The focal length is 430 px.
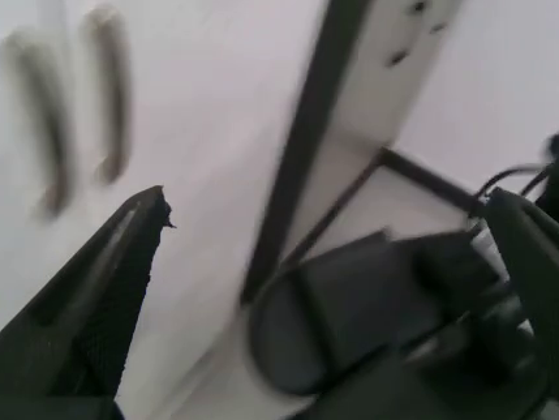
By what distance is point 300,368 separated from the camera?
0.296 m

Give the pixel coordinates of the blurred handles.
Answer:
(48, 116)

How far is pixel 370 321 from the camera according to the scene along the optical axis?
297mm

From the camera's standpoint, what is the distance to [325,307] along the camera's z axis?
30.3 centimetres

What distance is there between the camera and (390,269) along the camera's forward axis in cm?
31.4
